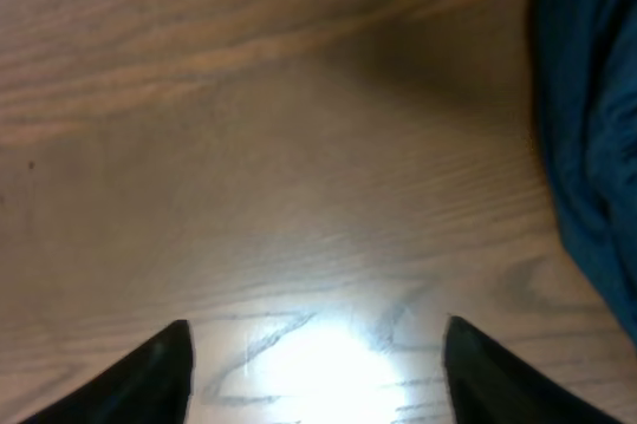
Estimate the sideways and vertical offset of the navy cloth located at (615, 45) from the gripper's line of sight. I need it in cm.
Right 17.3 centimetres, up 6.7 centimetres.
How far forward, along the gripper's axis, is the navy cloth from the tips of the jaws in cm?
Approx. 16.9 centimetres.
